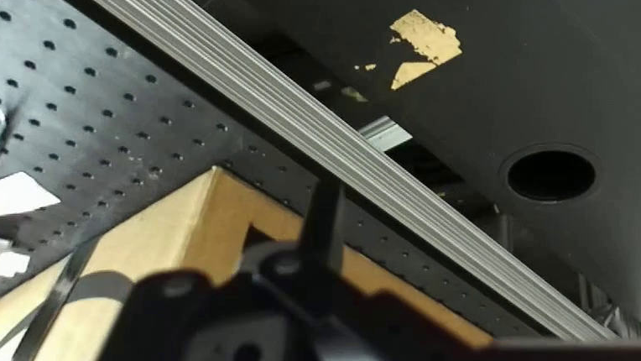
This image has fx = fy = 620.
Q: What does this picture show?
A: A tilted view past a blurry black gripper shows a cardboard box on a dark perforated surface, next to a ridged metal rail and a black panel with a round hole.
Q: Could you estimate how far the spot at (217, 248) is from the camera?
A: 40 centimeters.
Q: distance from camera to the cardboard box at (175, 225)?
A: 42 centimeters or so.
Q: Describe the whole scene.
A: A cardboard box with black markings sits on a dark surface dotted with small holes, with some white scraps at the left edge. A ridged silver rail runs diagonally across the view, and beyond it is a black surface with a round hole and a torn tan patch. A dark, out-of-focus gripper fills the bottom centre.
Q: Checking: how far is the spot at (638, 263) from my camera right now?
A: That's 62 centimeters.
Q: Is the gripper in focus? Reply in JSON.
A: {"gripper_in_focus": false}
